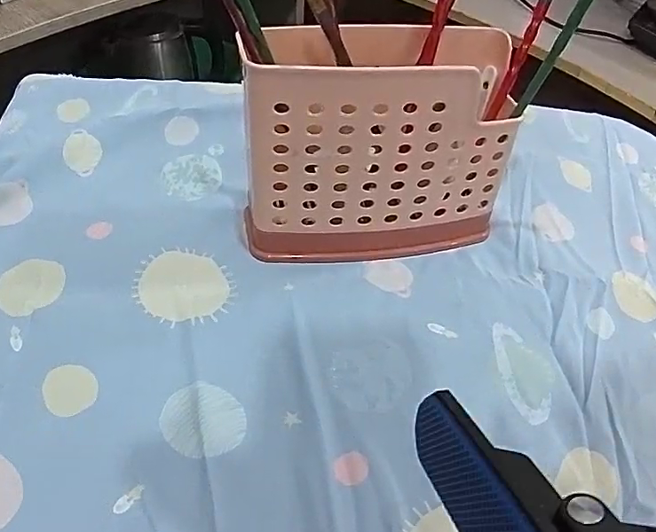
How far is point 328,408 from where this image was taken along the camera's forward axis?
0.993 ft

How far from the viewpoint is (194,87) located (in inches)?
19.59

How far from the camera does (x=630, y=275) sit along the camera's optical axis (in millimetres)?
392

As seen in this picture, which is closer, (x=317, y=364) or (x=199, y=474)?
(x=199, y=474)

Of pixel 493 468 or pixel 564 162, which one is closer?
pixel 493 468

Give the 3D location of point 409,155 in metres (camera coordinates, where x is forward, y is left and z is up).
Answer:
(0.332, -0.052, 0.067)

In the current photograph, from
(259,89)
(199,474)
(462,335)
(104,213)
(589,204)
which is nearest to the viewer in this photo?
(199,474)

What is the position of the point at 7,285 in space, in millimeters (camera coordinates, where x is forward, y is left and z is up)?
(327, 216, -15)

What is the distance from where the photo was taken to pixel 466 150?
34.2 centimetres

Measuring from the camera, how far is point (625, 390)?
1.056 feet

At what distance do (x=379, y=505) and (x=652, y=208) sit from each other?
37.9 cm

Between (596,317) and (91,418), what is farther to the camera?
(596,317)

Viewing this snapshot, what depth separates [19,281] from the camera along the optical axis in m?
0.331

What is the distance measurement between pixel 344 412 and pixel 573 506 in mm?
231

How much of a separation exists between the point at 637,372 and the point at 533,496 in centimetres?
31.0

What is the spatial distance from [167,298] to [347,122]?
0.158 metres

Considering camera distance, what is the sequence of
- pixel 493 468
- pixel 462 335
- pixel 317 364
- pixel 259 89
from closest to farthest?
pixel 493 468
pixel 259 89
pixel 317 364
pixel 462 335

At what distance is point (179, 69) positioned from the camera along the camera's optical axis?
2.833 feet

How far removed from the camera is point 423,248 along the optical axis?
0.393m

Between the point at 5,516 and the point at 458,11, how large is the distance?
0.780 metres

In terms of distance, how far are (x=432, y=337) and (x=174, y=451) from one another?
17.2 cm

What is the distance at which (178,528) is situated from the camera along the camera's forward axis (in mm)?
242

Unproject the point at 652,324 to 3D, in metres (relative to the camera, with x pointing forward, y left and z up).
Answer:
(0.354, -0.246, -0.045)
